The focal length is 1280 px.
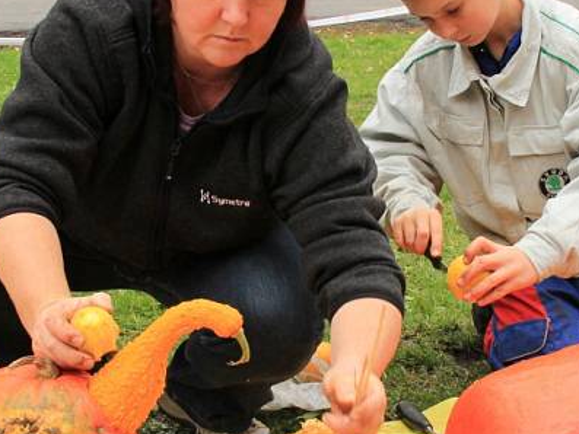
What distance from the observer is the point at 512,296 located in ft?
12.0

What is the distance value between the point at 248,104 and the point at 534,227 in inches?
35.3

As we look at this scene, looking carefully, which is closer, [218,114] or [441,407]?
[218,114]

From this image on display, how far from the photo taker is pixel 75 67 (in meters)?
2.63

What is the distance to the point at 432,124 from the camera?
3.69 meters

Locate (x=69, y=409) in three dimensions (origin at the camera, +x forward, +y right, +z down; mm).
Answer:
(2090, -354, 312)

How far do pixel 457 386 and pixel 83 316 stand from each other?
198 centimetres

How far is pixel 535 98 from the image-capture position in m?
3.52

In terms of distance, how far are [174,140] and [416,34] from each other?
9968mm

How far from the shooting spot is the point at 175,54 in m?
2.67

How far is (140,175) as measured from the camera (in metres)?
2.83

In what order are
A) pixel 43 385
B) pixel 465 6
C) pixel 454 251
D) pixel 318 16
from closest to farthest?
pixel 43 385, pixel 465 6, pixel 454 251, pixel 318 16

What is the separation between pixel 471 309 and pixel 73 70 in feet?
6.81

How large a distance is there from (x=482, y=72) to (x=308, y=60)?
3.31 feet

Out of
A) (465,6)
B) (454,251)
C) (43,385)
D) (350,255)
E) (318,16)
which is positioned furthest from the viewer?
(318,16)

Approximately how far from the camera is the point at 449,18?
10.9ft

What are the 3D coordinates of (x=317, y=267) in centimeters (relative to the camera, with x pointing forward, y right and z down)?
(257, 6, 10)

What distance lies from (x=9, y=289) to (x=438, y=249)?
1.18 metres

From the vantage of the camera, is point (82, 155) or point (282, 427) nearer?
point (82, 155)

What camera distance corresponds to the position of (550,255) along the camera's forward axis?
3.09 m

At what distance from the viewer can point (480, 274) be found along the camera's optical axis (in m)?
2.88

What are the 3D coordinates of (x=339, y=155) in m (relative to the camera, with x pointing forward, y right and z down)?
(2.69, 0.10, -0.13)

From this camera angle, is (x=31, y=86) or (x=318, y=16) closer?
(x=31, y=86)
